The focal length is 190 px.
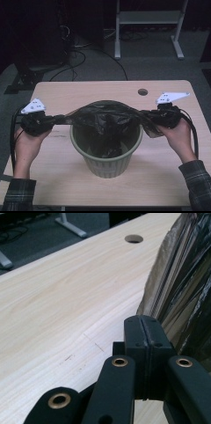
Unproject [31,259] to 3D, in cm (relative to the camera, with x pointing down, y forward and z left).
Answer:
(-49.8, 165.8, 61.7)

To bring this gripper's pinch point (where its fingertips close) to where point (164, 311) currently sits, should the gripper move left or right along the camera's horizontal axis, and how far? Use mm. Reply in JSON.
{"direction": "right", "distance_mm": 28}

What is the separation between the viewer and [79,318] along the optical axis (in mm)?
329

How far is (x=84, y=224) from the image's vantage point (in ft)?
6.691

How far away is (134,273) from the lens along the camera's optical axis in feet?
1.326

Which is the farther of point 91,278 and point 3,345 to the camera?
point 91,278

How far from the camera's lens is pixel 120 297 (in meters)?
0.358

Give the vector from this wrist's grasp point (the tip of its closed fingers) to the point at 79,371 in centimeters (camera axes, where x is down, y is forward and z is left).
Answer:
(6.6, 15.4, 5.5)

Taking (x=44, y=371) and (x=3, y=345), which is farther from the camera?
(x=3, y=345)

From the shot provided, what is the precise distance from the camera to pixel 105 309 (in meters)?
0.340

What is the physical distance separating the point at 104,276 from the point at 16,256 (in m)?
1.562

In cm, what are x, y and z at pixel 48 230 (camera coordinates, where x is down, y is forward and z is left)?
(-89.9, 199.5, 57.1)

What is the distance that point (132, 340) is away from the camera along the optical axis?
87 mm

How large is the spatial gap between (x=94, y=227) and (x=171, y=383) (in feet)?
7.084

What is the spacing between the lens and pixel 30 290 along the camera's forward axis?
38.3 centimetres

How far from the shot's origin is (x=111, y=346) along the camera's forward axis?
11.39 inches

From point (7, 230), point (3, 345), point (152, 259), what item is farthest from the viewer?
point (7, 230)

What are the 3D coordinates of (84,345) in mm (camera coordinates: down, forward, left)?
(41, 294, 31)

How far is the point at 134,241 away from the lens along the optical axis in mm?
493

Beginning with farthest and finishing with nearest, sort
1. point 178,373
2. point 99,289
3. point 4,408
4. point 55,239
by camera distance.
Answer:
point 55,239
point 99,289
point 4,408
point 178,373

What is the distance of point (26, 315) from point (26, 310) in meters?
0.013

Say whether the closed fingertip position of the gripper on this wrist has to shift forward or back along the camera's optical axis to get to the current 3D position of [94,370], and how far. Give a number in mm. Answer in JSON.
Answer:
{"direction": "forward", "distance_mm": 154}

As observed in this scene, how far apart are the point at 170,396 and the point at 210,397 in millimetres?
24

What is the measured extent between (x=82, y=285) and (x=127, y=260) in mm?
127

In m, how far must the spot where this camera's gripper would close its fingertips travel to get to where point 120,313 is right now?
0.221

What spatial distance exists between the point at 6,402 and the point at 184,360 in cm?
24.9

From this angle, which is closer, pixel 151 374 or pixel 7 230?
pixel 151 374
